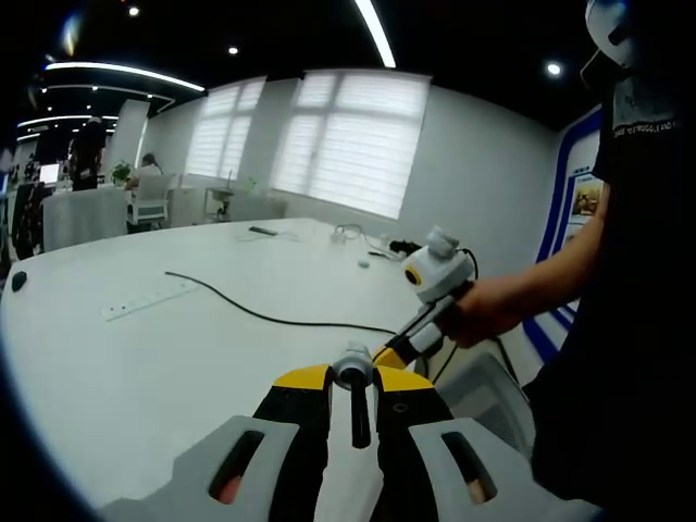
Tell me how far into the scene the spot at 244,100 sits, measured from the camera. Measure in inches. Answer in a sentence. The spot at 244,100 is at a depth of 111.5 inches.
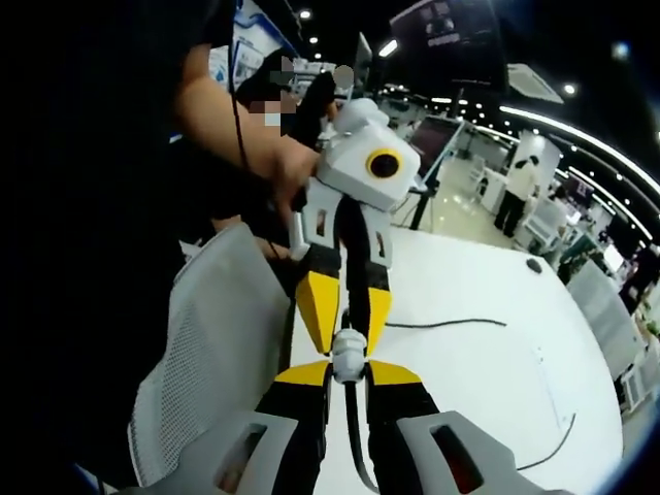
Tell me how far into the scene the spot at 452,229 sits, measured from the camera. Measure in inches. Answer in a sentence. The spot at 452,229 is at a depth of 101.0 inches.
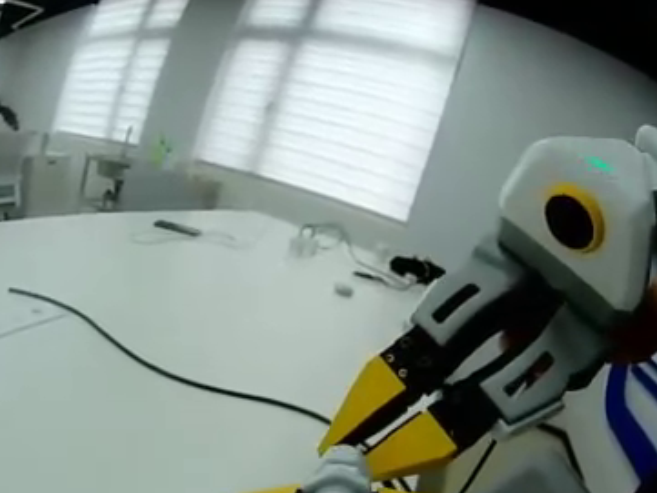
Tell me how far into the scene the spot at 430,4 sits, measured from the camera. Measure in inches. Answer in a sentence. The spot at 430,4 is at a depth of 90.5 inches.
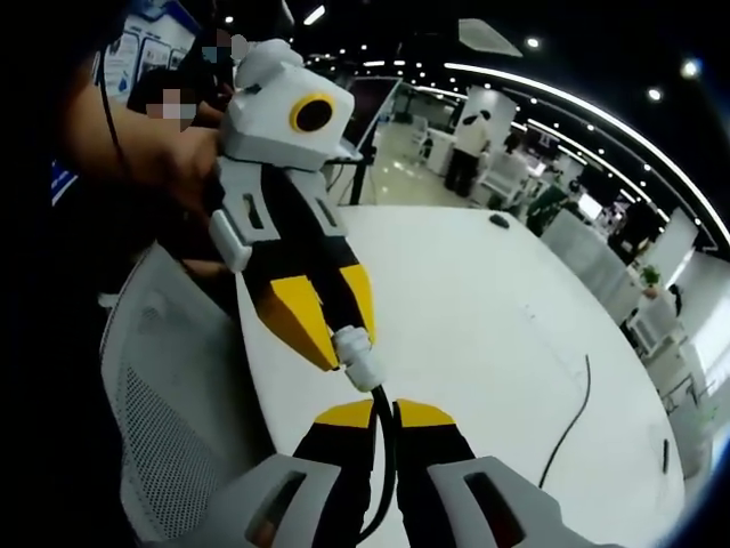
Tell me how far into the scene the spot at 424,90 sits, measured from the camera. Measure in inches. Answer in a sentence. The spot at 424,90 is at a depth of 176.9 inches.
